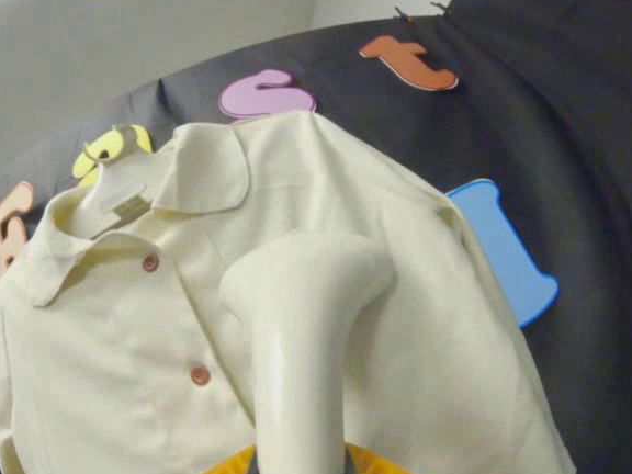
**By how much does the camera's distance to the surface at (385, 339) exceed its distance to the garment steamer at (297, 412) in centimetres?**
The surface at (385, 339) is farther from the camera than the garment steamer at (297, 412) by 10.4 centimetres.

